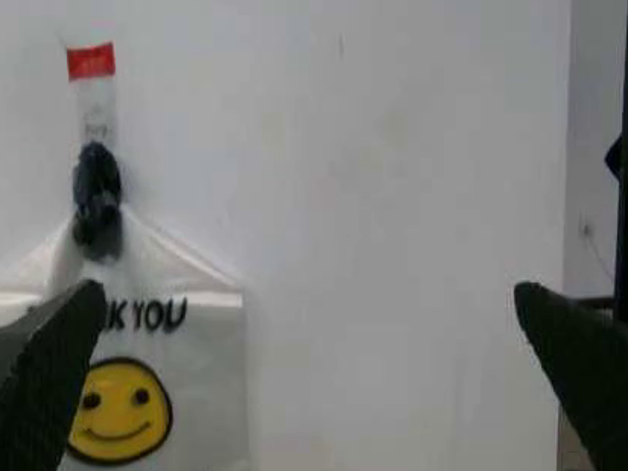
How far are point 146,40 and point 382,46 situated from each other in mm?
254

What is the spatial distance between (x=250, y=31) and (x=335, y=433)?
0.350 metres

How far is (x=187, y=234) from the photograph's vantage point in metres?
0.538

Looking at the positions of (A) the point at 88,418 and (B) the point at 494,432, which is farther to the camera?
(B) the point at 494,432

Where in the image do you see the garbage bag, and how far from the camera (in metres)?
[142,433], 0.523 metres

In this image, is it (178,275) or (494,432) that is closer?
(178,275)

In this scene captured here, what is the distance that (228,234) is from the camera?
0.545m

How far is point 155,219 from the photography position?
53.3 centimetres

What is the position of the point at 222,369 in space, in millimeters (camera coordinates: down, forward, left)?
(112, 534, 102)

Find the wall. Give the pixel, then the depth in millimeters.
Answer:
(383,146), 564 millimeters

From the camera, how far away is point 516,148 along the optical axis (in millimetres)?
585

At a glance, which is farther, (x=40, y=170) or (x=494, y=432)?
(x=494, y=432)

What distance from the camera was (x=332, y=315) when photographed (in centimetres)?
56.4

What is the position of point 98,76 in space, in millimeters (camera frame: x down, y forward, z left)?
(-128, 519, 233)

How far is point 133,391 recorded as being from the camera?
0.524 meters

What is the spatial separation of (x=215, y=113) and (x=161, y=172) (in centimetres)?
7.6

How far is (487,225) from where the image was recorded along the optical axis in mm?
584

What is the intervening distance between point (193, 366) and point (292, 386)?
0.114 metres

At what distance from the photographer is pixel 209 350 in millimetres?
528
